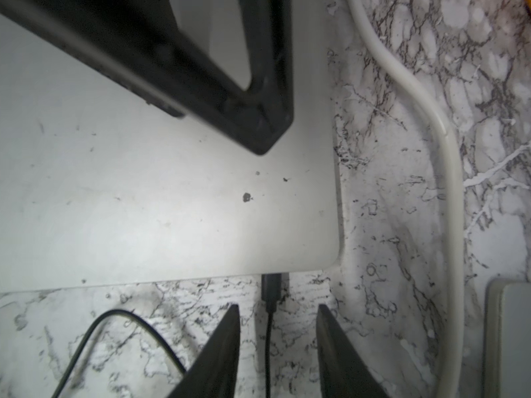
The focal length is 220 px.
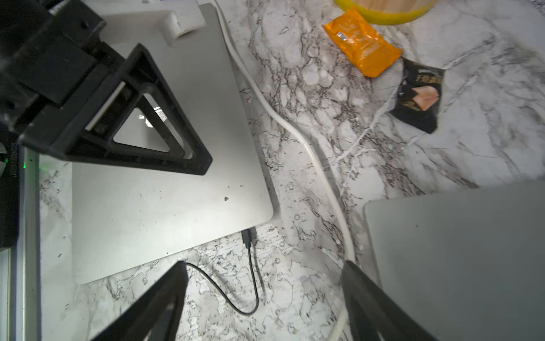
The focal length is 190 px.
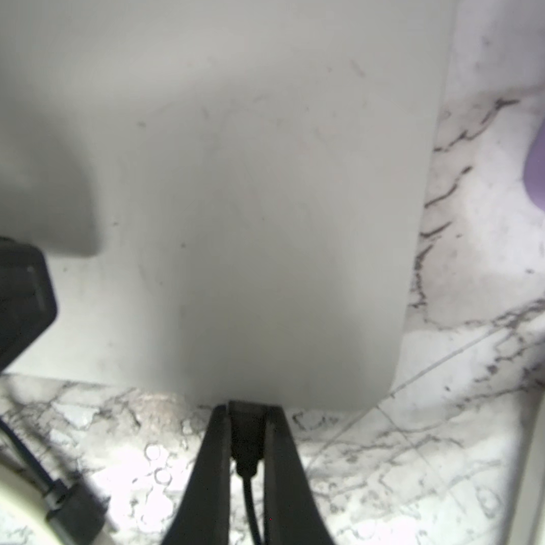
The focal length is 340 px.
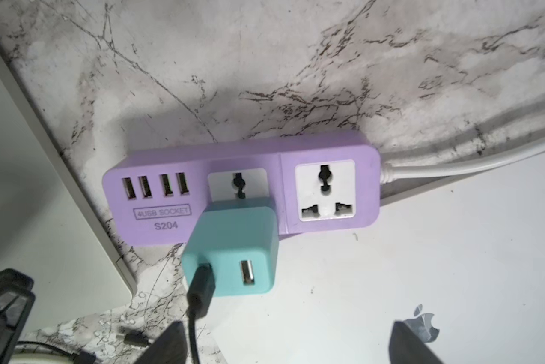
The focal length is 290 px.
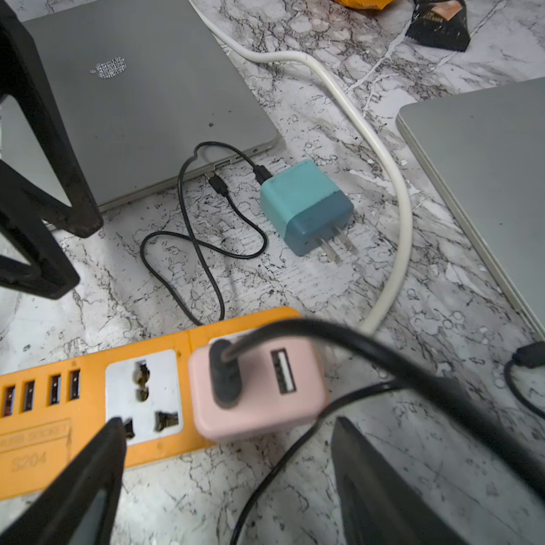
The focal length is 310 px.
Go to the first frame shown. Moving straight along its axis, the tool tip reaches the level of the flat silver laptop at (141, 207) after 25 millimeters.
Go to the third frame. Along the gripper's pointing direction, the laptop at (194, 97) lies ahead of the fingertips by 14 millimeters.
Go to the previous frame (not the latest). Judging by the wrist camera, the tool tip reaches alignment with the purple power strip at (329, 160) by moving up.
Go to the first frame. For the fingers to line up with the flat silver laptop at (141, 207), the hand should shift 64 millimeters to the left.
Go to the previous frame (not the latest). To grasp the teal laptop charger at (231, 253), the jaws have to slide left.
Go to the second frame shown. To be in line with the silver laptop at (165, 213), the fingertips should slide 110 millimeters to the left.
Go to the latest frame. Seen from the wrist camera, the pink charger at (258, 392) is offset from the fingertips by 8 millimeters to the right.
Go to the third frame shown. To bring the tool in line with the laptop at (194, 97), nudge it left.
